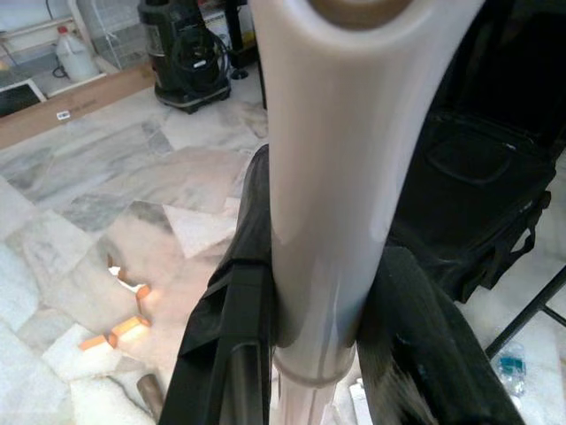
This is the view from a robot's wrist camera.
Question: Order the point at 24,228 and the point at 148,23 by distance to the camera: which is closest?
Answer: point at 24,228

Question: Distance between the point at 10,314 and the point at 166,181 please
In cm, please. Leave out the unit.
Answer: 55.3

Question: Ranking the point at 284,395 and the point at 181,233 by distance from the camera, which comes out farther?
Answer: point at 181,233

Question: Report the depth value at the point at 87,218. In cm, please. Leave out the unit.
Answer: 111.7

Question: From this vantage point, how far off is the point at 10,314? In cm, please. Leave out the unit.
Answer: 90.7

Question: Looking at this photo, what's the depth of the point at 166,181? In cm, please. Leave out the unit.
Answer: 120.3

